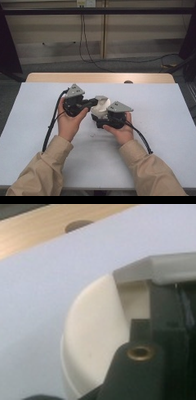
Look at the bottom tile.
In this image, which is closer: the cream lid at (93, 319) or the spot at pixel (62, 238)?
The cream lid at (93, 319).

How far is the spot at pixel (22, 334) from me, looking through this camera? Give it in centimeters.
28.4 cm.

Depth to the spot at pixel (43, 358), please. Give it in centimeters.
26.7 cm.

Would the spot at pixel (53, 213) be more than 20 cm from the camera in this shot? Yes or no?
Yes.

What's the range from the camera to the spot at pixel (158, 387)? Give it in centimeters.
6.2 cm.

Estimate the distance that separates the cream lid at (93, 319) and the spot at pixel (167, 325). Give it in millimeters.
50 mm.

